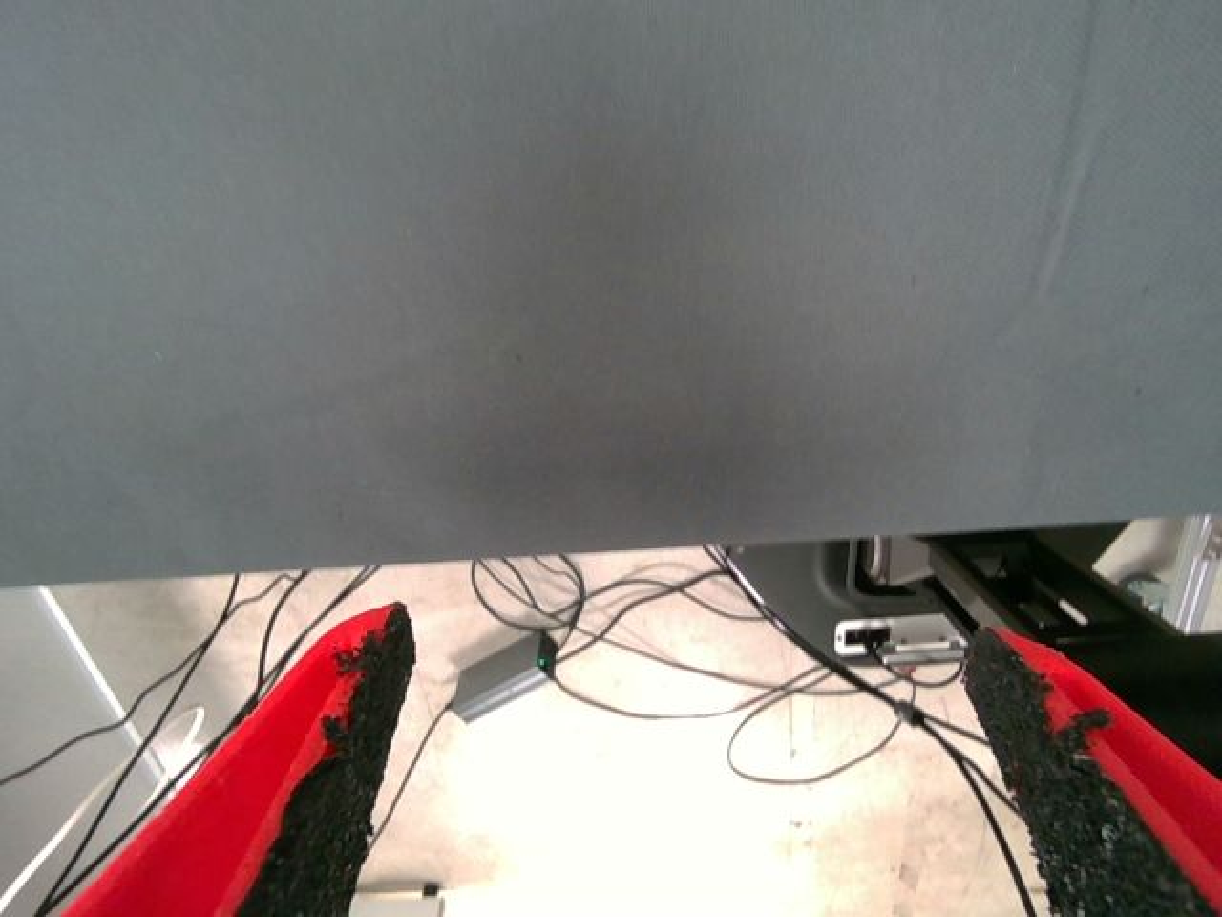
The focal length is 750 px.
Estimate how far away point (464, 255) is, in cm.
17.6
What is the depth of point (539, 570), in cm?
132.2
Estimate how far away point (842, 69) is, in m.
0.15
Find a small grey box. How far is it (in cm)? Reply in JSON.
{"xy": [506, 677], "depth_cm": 137.1}
